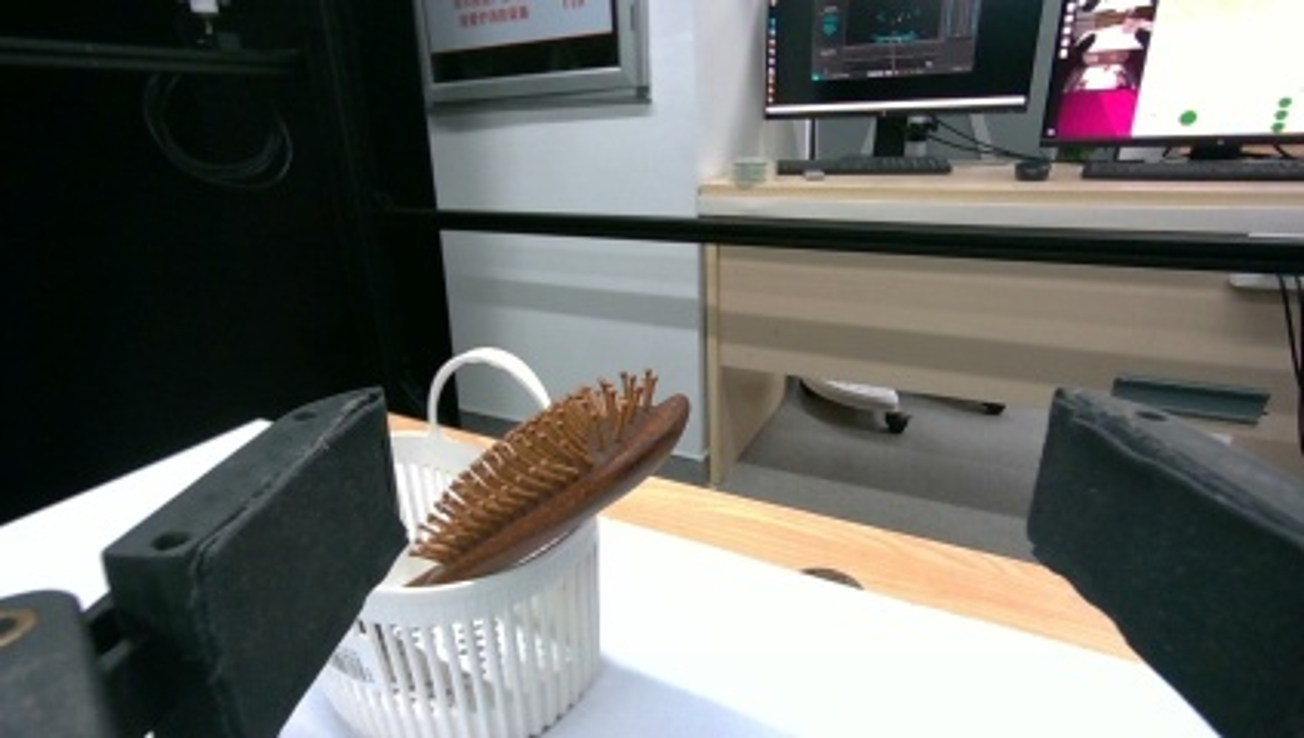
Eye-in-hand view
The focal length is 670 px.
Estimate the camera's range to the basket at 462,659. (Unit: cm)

27.7cm.

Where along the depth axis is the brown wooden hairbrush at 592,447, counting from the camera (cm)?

The brown wooden hairbrush at 592,447 sits about 23.9cm away.

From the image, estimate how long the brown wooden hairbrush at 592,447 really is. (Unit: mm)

I'd guess 112mm.

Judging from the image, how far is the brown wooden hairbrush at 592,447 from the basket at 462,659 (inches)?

approx 4.6in

